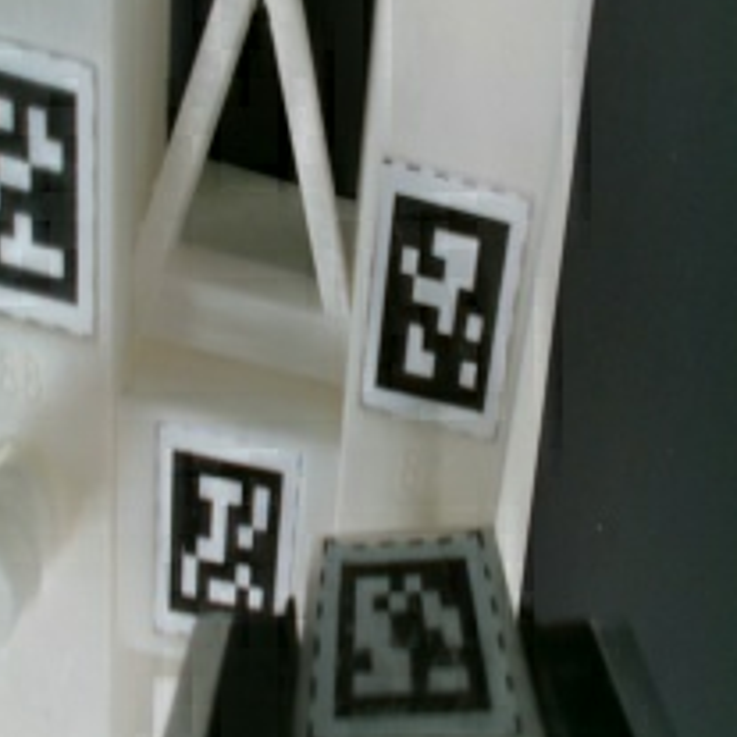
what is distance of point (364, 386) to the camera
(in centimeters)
9.4cm.

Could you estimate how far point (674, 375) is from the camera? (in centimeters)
21.0cm.

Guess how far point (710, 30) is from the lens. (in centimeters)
18.2cm.

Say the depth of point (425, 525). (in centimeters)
10.0cm.

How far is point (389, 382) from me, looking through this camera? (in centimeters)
9.4cm.

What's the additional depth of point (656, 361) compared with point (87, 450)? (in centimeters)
11.3cm.

